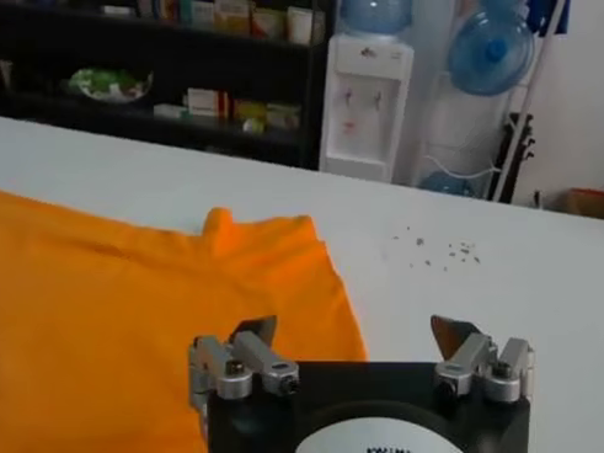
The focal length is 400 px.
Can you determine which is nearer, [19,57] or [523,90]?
[523,90]

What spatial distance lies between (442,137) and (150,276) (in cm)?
170.8

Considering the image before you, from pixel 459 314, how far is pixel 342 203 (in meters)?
0.235

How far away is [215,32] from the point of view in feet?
5.268

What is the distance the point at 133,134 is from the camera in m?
2.205

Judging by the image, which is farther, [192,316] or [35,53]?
[35,53]

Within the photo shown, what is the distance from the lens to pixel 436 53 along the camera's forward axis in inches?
65.98

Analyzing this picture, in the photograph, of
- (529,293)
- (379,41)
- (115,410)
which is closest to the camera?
(115,410)

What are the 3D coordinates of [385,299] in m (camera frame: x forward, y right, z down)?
(0.395, 0.084, 0.073)

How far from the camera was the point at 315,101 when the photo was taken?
1.754m

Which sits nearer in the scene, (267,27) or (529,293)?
(529,293)

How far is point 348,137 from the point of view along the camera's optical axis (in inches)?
62.08

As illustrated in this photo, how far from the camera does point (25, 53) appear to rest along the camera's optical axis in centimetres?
209.5

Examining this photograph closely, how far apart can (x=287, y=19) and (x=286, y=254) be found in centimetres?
148.7

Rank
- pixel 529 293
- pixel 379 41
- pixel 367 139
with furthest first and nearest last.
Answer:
pixel 367 139 → pixel 379 41 → pixel 529 293

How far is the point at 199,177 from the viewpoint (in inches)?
23.63

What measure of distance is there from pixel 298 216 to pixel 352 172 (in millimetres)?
1156

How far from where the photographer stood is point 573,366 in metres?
0.330

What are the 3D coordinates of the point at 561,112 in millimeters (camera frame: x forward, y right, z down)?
(1659, 1132, -497)

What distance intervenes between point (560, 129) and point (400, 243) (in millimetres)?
1652

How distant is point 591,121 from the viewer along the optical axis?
164.5cm

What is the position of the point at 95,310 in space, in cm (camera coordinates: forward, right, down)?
(36.2, -17.7, 7.3)

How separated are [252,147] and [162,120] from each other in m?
0.442
